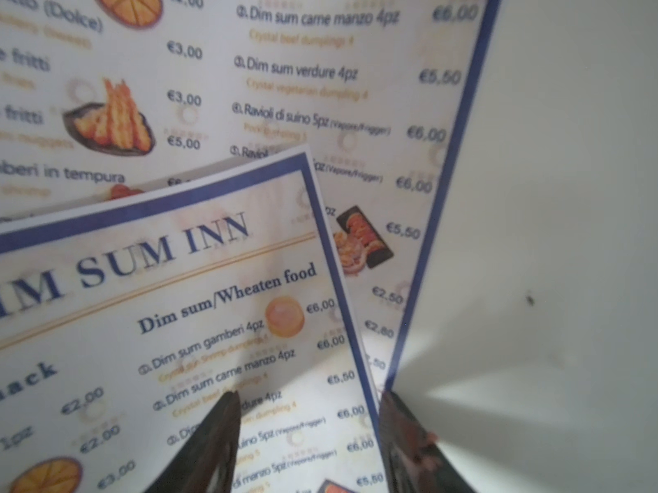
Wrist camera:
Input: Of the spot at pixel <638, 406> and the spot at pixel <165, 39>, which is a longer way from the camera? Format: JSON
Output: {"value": "spot at pixel <165, 39>"}
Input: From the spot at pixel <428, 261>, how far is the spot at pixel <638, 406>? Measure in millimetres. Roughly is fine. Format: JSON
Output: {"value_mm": 51}
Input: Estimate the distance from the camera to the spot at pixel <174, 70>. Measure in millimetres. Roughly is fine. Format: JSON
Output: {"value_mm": 88}
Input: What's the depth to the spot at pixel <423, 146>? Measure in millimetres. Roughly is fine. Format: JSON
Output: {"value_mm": 72}
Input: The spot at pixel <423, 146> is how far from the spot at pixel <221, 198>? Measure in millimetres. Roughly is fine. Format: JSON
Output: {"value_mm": 61}
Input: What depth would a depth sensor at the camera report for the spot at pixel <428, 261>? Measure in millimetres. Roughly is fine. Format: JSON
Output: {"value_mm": 76}
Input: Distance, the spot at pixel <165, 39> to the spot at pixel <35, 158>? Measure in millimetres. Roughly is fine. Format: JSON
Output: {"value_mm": 51}
